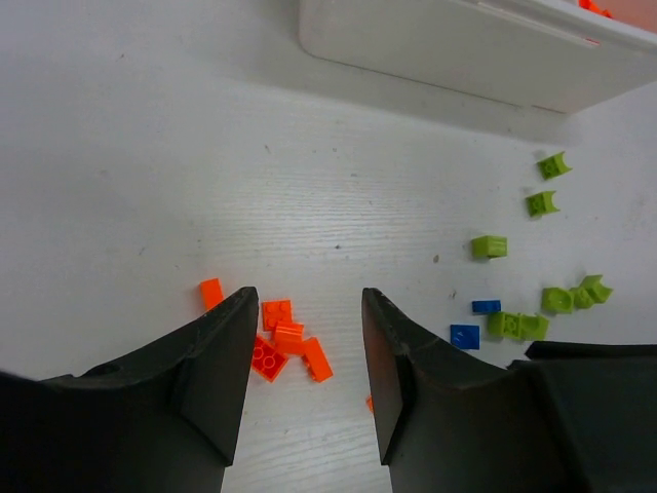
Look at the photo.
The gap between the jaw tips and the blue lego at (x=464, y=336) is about one hundred fifty-one millimetres.
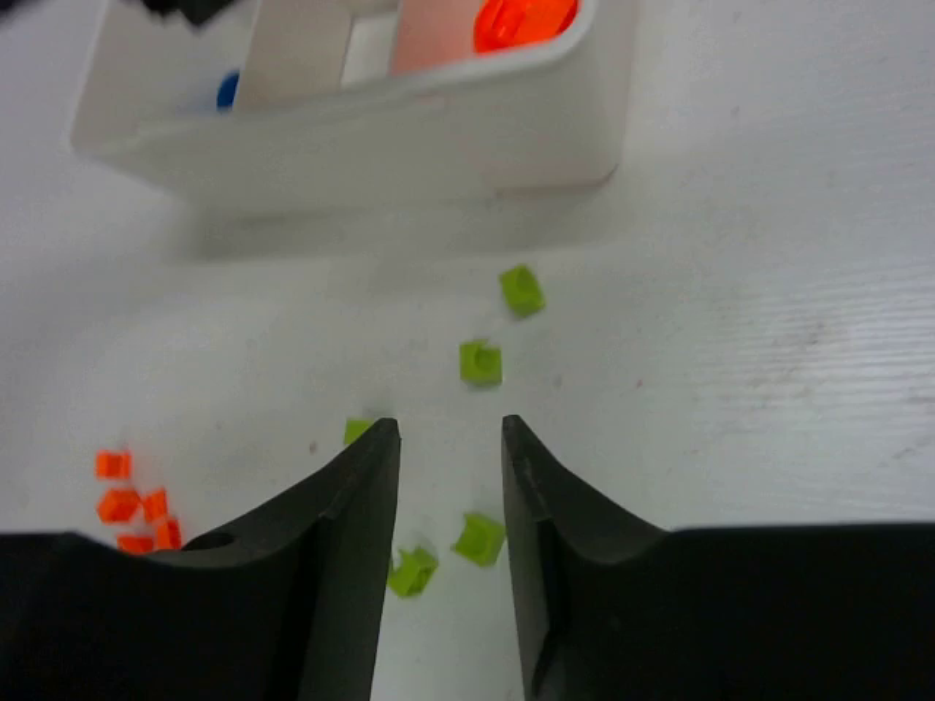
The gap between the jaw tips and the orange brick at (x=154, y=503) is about two hundred fifty-one millimetres.
